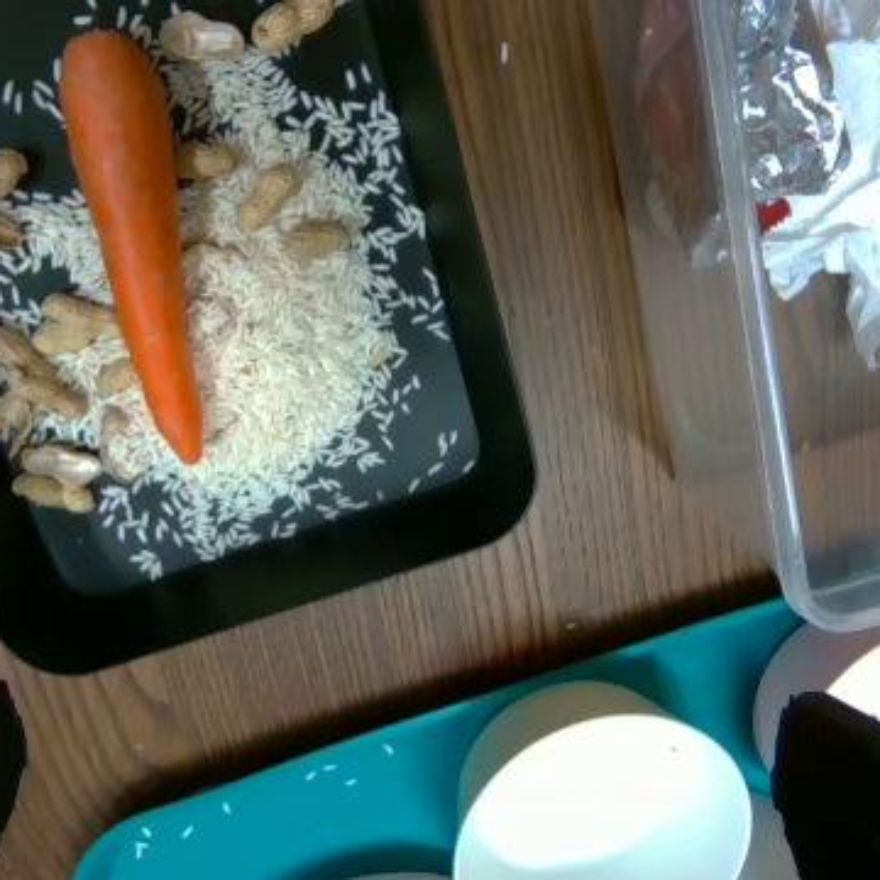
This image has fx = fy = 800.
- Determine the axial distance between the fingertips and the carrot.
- 17.7 centimeters in the pointing direction.
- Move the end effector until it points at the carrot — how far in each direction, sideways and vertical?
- Shift it 8.3 centimeters left and 6.2 centimeters up.
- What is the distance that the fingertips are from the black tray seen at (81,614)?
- The gap is 22.9 centimeters.
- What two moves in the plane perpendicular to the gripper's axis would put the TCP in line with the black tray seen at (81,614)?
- Move 11.7 centimeters left and 11.2 centimeters down.
